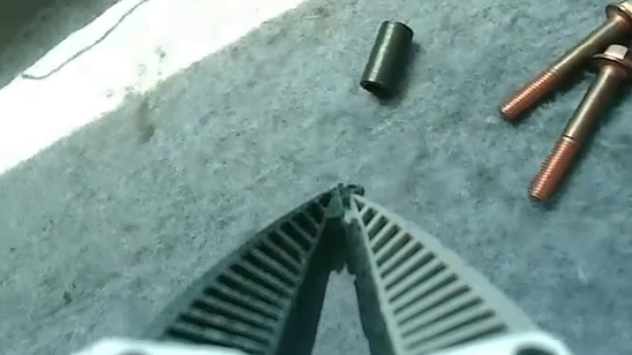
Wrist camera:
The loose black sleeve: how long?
1.5 in
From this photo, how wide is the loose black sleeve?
0.7 in
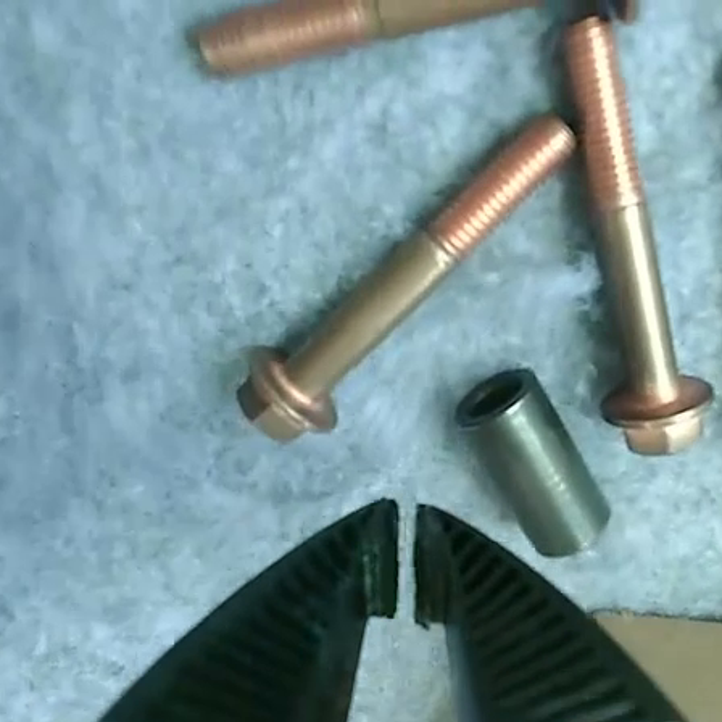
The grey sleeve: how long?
1.5 in
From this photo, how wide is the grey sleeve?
0.7 in
